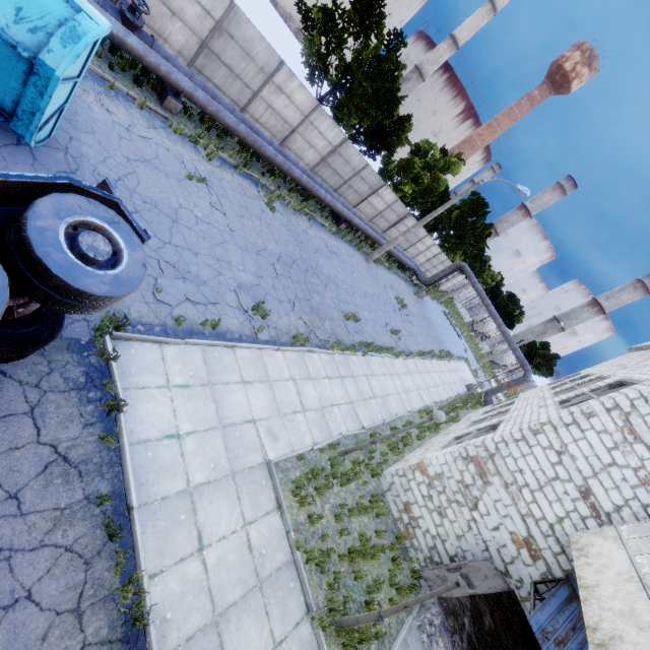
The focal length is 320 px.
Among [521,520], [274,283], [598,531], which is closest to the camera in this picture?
[598,531]

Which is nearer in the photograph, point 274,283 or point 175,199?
point 175,199

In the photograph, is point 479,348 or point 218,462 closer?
point 218,462

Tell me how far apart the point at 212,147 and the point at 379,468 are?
13706 mm

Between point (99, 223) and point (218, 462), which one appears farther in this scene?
point (218, 462)

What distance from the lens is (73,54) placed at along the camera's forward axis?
548cm

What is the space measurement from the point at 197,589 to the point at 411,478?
23.4 ft

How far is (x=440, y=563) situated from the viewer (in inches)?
383

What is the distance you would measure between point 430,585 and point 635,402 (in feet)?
24.4

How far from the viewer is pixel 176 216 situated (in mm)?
9422

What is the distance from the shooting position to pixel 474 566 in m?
8.76

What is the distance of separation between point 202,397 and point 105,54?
11907 millimetres

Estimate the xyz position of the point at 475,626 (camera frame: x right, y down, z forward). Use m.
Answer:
(4.87, 9.72, 10.49)

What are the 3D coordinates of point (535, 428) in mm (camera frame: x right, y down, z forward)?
(5704, 2790, 8797)

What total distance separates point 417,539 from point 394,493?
4.70 feet

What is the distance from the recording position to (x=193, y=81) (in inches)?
484

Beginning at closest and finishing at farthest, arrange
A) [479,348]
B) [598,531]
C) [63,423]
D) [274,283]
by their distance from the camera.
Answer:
[63,423], [598,531], [274,283], [479,348]

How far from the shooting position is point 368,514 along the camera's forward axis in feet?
30.9

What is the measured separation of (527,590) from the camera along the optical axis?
8523mm

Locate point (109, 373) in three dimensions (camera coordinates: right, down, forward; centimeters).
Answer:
(-388, 87, 584)

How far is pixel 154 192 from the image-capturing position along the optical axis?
9.22 m

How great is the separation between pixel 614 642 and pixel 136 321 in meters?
9.68

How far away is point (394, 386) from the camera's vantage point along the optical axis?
637 inches
